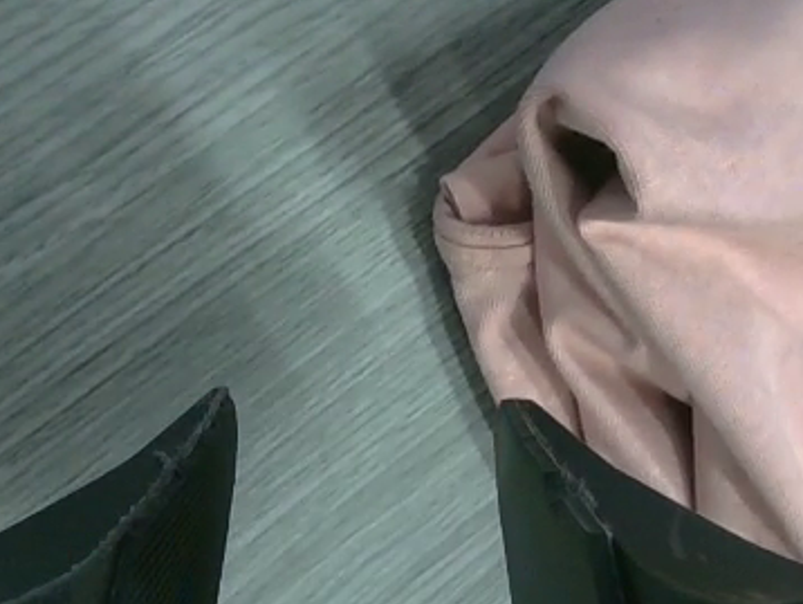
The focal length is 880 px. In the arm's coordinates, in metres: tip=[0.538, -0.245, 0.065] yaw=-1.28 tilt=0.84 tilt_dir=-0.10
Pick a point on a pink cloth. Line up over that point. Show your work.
Pink cloth: pixel (777, 236)
Going straight down, the gripper lands at: (296, 367)
Offset right in the image ≈ 0.084 m
Offset up in the image ≈ 0.028 m
Image right, in the arm's axes = (cos(yaw), sin(yaw)) = (cos(-1.28), sin(-1.28)) = (0.287, -0.958)
Image up, in the arm's axes = (-sin(yaw), cos(yaw)) = (0.958, 0.287)
Move = offset right × image right + offset up × image up = 0.084 × (0.287, -0.958) + 0.028 × (0.958, 0.287) = (0.051, -0.072) m
Target = tip + move = (0.538, -0.245) + (0.051, -0.072) = (0.589, -0.317) m
Distance to move = √(0.051² + (-0.072)²) = 0.088 m
Lined up before moving (within 0.02 m)? 0.088 ≥ 0.02, so no
